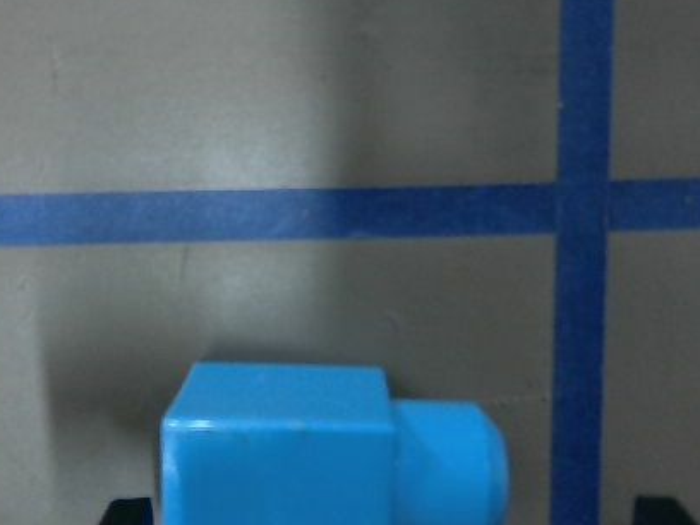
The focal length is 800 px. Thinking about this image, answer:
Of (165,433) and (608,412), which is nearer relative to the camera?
(165,433)

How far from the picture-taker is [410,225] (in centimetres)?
15.4

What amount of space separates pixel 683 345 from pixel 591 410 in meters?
0.022

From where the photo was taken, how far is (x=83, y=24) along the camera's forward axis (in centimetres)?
14.6

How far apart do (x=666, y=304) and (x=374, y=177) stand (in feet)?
0.204

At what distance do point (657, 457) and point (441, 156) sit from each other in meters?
0.075

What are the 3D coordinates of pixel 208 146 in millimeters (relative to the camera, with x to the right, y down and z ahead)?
(-27, -22, 150)

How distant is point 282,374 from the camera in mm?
151

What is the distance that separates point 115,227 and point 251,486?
57mm

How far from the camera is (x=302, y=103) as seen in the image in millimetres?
149

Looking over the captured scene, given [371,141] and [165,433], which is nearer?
[165,433]

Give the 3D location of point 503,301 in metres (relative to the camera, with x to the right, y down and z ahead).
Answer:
(0.030, 0.007, 0.156)

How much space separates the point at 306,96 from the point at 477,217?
1.58 inches

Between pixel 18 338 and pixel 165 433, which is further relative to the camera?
pixel 18 338

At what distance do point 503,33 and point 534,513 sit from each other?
9.6 centimetres

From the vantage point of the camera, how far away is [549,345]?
0.519 ft

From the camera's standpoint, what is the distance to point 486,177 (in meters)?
0.152

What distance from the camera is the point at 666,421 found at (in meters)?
0.161

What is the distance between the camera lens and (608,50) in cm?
14.8

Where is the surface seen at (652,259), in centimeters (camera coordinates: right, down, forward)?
(5.9, -0.1, 15.5)

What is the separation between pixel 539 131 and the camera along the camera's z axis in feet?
0.493
